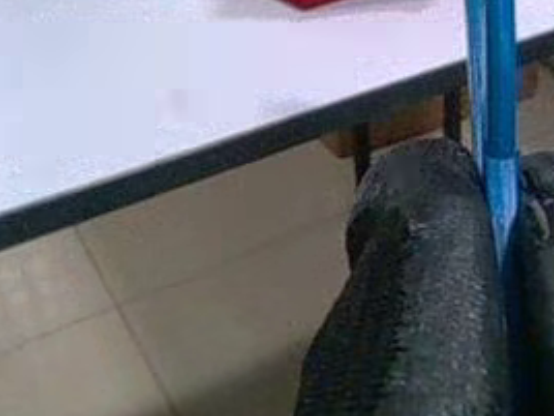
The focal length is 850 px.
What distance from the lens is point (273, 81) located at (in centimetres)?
38.6

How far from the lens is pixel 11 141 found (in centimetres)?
36.3

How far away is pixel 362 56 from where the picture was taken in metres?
0.395

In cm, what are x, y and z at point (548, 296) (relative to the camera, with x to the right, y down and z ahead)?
(2.1, 0.7, 6.5)

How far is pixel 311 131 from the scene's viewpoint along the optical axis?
36.4 cm

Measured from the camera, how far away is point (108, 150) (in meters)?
0.348

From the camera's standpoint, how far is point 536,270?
2.67 inches

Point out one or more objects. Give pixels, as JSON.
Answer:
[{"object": "hanger", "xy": [486, 21]}]

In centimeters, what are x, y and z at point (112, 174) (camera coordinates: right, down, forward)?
(-6.0, -1.3, 33.0)

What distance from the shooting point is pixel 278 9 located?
451mm

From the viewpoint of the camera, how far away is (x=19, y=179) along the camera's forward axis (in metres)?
0.336
